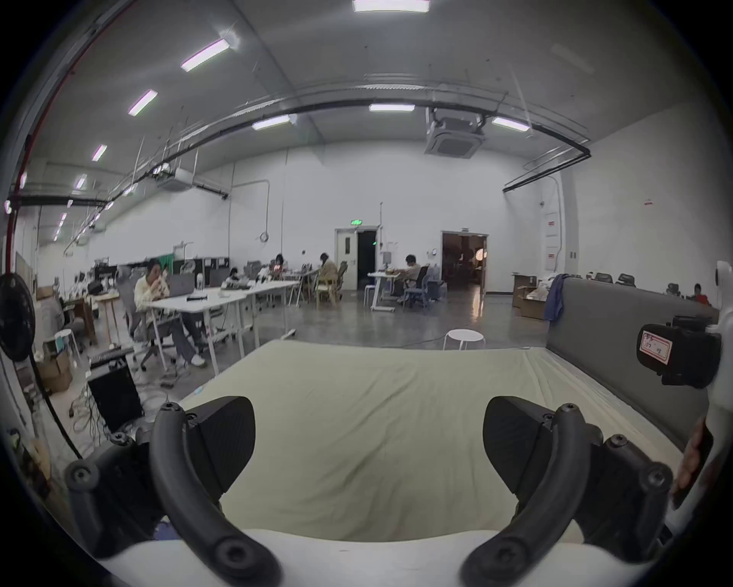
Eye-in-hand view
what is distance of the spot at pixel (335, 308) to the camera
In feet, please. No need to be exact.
16
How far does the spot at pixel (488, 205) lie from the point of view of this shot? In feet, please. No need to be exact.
21
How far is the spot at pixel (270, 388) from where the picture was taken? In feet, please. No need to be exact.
3
